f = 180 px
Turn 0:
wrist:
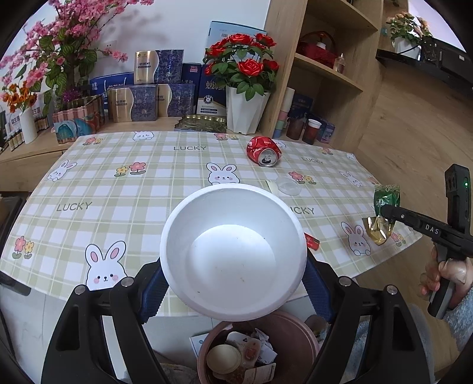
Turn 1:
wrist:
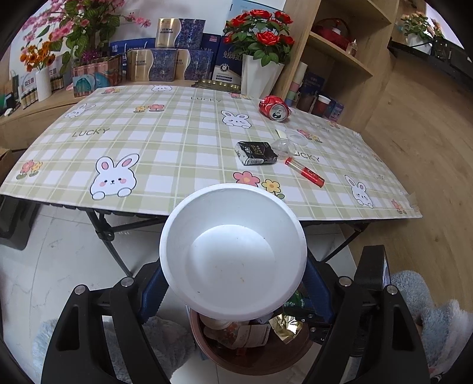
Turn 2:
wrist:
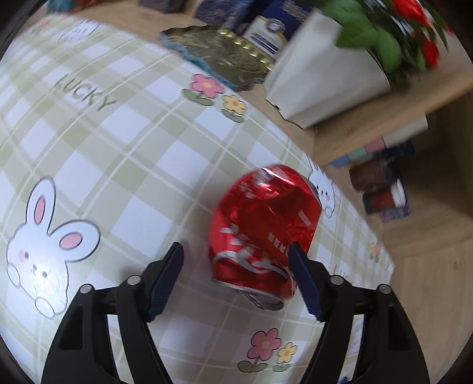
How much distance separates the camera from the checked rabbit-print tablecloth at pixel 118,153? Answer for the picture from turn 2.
about 4.6 inches

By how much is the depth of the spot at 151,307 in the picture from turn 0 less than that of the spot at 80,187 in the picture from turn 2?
1.2 inches

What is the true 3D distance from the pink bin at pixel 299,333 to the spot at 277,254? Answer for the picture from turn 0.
about 14.7 inches

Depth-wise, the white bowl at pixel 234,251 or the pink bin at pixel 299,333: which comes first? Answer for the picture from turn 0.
the white bowl

